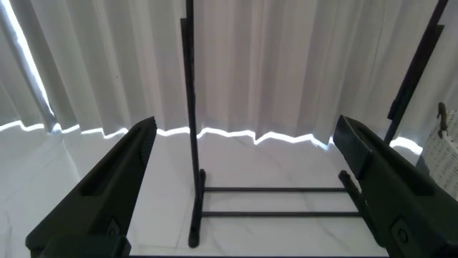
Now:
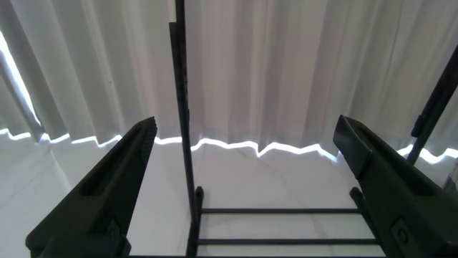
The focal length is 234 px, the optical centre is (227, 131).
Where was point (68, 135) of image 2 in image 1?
[78, 125]
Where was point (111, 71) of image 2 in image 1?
[120, 65]
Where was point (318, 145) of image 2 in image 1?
[311, 135]
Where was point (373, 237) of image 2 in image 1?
[356, 211]
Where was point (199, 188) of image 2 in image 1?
[202, 170]
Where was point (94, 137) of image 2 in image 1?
[101, 129]
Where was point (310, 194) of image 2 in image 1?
[302, 176]
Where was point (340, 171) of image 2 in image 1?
[330, 157]
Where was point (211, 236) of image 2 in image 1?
[213, 210]
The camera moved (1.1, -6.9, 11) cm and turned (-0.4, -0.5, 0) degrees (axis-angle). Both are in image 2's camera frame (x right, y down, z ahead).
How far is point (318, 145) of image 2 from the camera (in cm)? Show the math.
Same point in image 1: (311, 135)
Lens distortion: small
Without the rotation = (311, 135) rotated by (0.4, 0.5, 0) degrees = (313, 133)
Parallax in y = 133 - 145 = -12 px
Pixels from centre = 133 - 131 = 2 px
Depth = (focal length * move down - pixels from centre * move ahead) / parallax = (234 * (-6.9) - 2 * 11) / (-12) = (-1614.6 - 22) / (-12) = -1636.6 / (-12) = 136.4 cm
